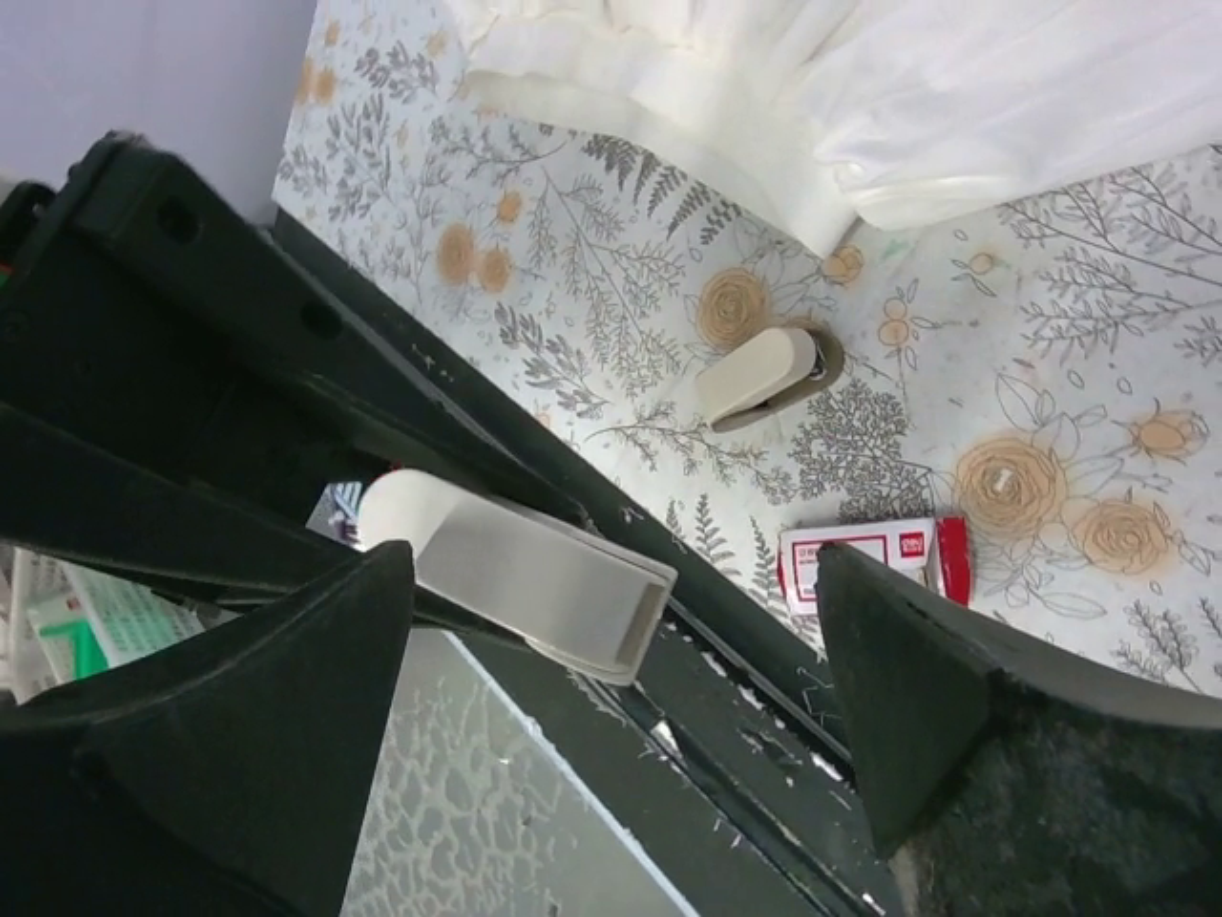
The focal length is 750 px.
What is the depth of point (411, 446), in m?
0.17
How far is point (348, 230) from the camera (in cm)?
56.9
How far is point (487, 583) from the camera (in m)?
0.16
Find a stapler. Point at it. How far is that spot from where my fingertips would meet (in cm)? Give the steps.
Where the fingertips would meet: pixel (614, 560), depth ≈ 14.9 cm
Stapler: pixel (758, 377), depth ≈ 31.2 cm
Ahead = object depth - fingertip depth = 31.2 - 14.9 = 16.3 cm
Right of the fingertips ≈ 5.9 cm
Down from the fingertips ≈ -5.6 cm
Straight-line distance = √(ahead² + right² + down²) = √(16.3² + 5.9² + (-5.6)²) = 18.2 cm
